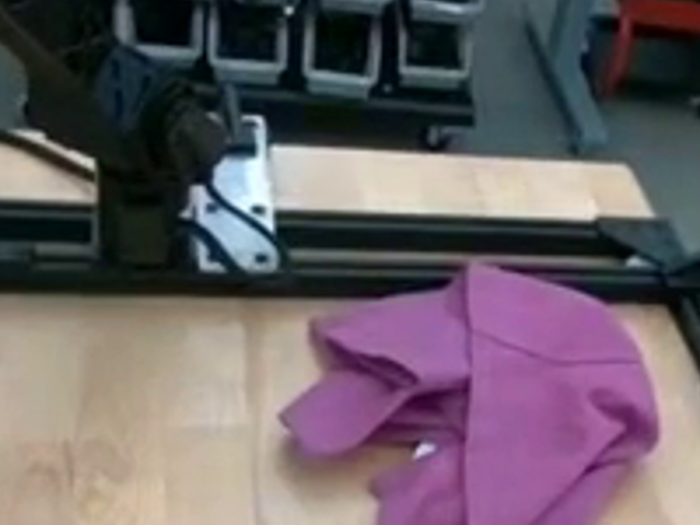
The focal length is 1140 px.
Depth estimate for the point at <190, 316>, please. Its depth is about 0.743 m.
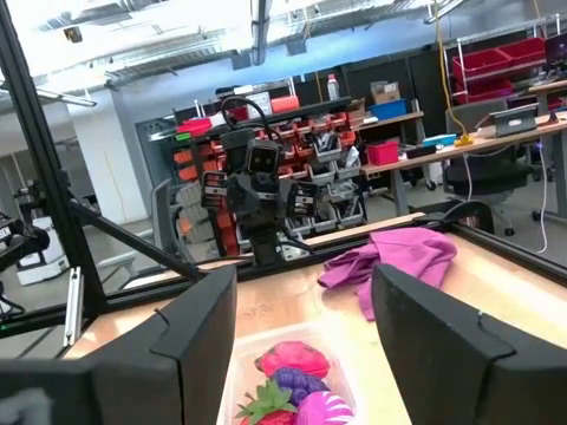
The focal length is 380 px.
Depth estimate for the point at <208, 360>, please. Its depth is about 0.073 m.
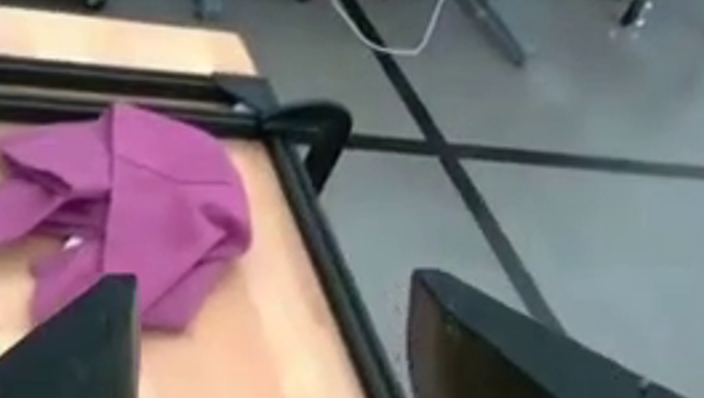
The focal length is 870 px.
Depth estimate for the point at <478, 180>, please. Its depth is about 2.544 m.
